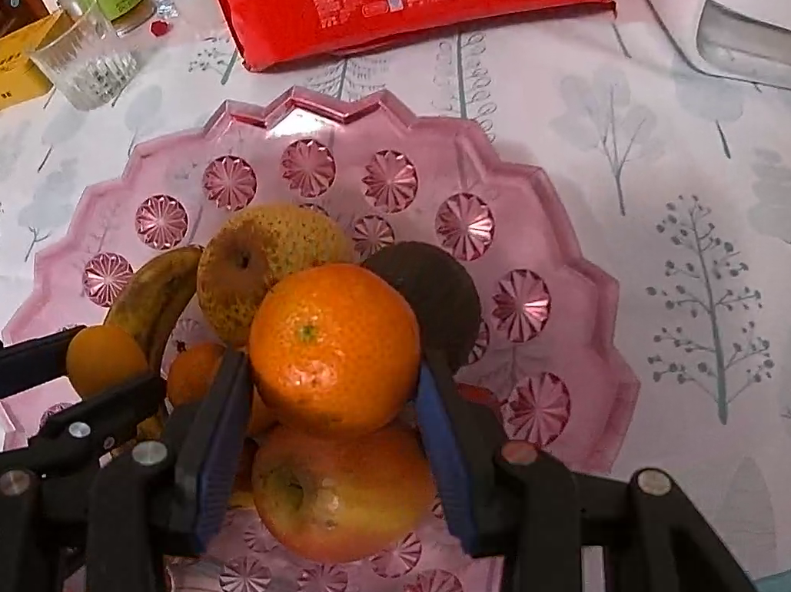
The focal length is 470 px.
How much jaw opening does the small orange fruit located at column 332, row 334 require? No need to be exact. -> 0.04 m.
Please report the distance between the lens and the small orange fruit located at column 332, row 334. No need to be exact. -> 0.11 m.
